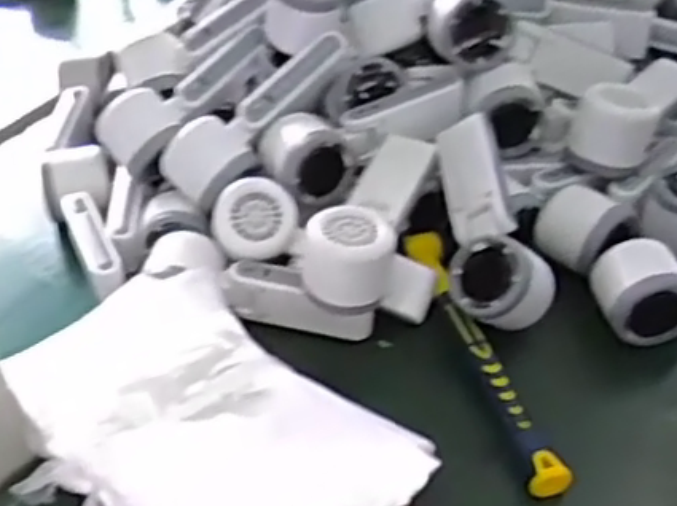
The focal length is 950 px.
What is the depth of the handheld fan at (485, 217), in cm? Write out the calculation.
Edges: (444, 130), (528, 329)
Actual span ≈ 15.5 cm
Apparent span = √((528 - 444)² + (329 - 130)²) = 216 px
Depth = focal length · actual span / apparent span = 950 · 15.5 / 216 = 68.2 cm
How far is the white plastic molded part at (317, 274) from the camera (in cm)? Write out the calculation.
Edges: (225, 274), (389, 274)
Actual span ≈ 11.5 cm
Apparent span = 389 - 225 = 164 px
Depth = focal length · actual span / apparent span = 950 · 11.5 / 164 = 66.6 cm
